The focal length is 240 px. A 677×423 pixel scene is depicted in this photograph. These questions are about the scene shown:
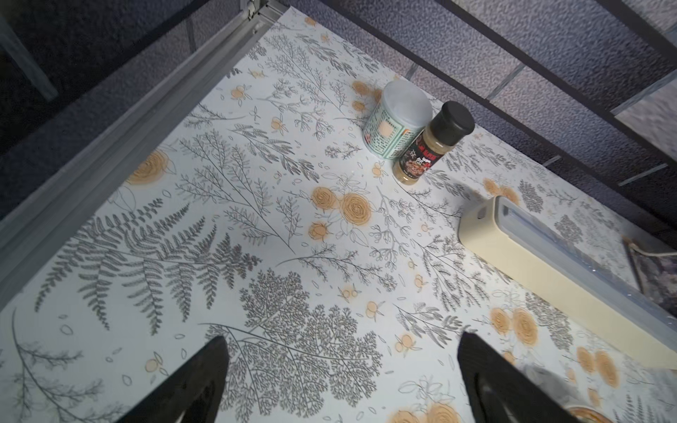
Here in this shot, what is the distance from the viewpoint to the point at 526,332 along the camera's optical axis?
30.3 cm

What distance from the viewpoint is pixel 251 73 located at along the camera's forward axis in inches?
12.16

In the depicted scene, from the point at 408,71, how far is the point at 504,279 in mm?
370

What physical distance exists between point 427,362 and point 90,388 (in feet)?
0.88

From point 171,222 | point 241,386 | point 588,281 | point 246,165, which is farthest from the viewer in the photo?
point 588,281

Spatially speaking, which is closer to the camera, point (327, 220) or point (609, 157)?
point (327, 220)

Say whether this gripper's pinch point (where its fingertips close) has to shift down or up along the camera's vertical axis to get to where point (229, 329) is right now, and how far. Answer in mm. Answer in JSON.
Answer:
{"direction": "down", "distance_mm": 41}

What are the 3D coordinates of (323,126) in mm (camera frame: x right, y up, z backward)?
(-24, 105, -318)

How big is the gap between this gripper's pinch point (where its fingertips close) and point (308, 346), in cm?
13.5

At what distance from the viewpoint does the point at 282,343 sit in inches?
8.05

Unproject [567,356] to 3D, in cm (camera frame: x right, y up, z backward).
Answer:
(29.5, -17.9, -31.1)

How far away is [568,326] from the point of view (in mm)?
334

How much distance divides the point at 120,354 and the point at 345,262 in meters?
0.19

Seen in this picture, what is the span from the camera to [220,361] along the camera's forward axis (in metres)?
0.09

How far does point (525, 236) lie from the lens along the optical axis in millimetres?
277

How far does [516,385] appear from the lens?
0.219 feet

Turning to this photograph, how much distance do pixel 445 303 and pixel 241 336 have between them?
219 millimetres

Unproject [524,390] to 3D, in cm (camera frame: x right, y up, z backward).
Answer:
(5.0, -4.6, -6.5)

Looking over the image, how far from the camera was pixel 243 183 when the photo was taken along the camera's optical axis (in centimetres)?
24.8

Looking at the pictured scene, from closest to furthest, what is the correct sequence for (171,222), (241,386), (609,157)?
(241,386) < (171,222) < (609,157)

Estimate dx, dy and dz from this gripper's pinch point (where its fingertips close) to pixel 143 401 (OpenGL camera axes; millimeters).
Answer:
(-52, 4, 34)

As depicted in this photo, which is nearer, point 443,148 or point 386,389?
point 386,389

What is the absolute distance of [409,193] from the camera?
0.33 m

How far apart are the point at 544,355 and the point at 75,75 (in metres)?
0.58

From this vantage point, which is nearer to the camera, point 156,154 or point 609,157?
point 156,154

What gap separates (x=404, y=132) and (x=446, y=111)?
0.169 ft

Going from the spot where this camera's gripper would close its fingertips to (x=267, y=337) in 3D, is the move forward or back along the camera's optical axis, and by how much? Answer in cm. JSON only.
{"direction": "forward", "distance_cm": 10.7}
